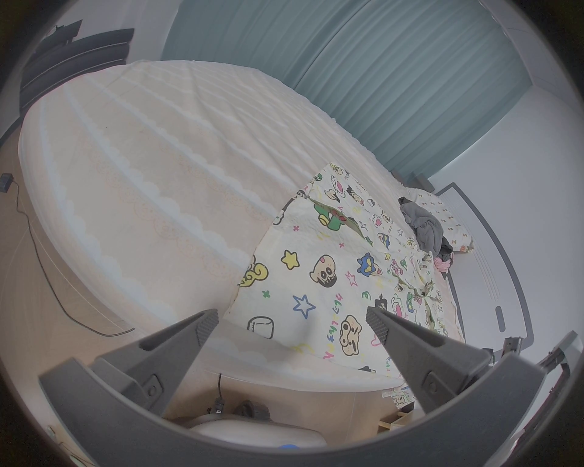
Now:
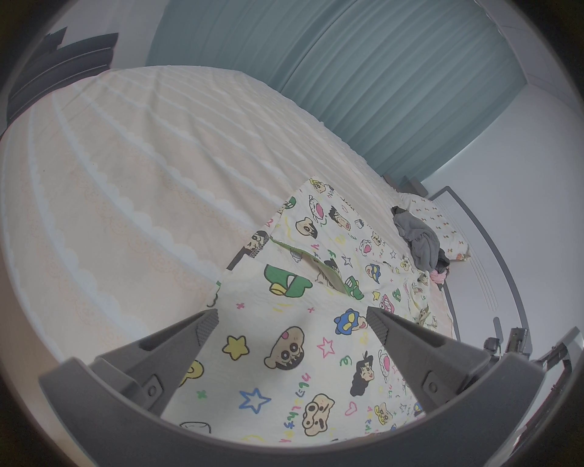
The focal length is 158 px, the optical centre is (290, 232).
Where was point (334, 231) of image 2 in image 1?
[351, 203]
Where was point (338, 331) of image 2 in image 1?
[359, 270]
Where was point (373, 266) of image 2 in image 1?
[384, 235]
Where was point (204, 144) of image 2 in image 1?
[249, 128]
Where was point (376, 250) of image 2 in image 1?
[385, 225]
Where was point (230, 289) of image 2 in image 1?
[292, 212]
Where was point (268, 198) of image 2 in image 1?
[302, 172]
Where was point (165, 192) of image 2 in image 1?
[229, 156]
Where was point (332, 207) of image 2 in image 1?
[349, 186]
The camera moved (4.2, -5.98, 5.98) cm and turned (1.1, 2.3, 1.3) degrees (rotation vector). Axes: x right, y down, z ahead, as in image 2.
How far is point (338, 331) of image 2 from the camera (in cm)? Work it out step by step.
Match in image 1: (359, 270)
Lens distortion: too large to triangulate
Depth by eye ≈ 17.3 cm
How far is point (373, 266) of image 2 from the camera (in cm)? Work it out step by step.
Match in image 1: (384, 235)
Lens distortion: too large to triangulate
Depth by eye ≈ 29.1 cm
